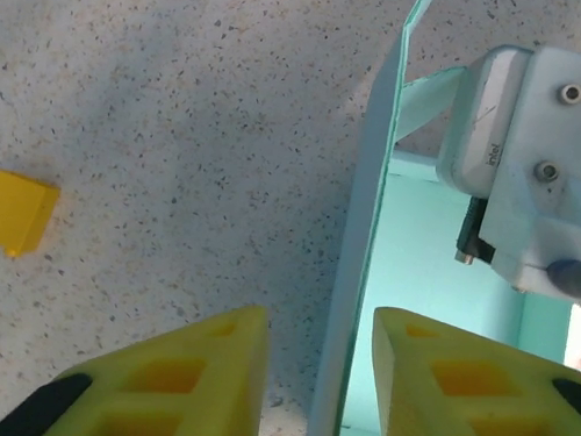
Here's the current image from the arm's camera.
**Forward gap along the tool axis between gripper tips and the small squarish yellow block seen at (14, 213) (cm)?**
13.8 cm

**How far must the arm move sideways so the gripper is aligned with the small squarish yellow block seen at (14, 213) (cm)?**
left: 17.0 cm

